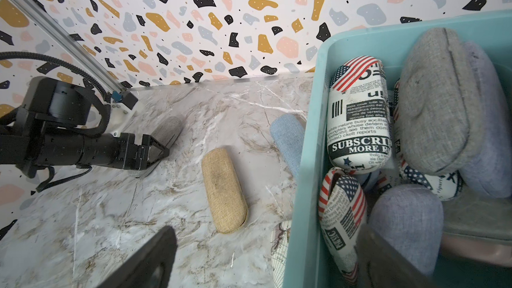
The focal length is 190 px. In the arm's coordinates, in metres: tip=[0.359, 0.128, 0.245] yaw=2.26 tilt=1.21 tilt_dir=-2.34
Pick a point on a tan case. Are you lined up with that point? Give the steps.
Tan case: pixel (224, 189)
Spot straight below the gripper: (288, 258)
Offset right in the picture ≈ -0.133 m
Offset up in the picture ≈ 0.122 m
Picture right, in the arm's axes = (cos(yaw), sin(yaw)) = (cos(2.26), sin(2.26)) = (-0.636, 0.772)
Picture up, in the arm's axes = (-sin(yaw), cos(yaw)) = (-0.772, -0.636)
Move = offset right * picture right + offset up * picture up = -0.133 * (-0.636, 0.772) + 0.122 * (-0.772, -0.636) = (-0.010, -0.180) m
Goal = tip + move = (0.359, 0.128) + (-0.010, -0.180) = (0.349, -0.052) m
Length of the move = sqrt((-0.010)^2 + (-0.180)^2) = 0.180 m
Lined up (within 0.02 m)? 0.180 >= 0.02, so no
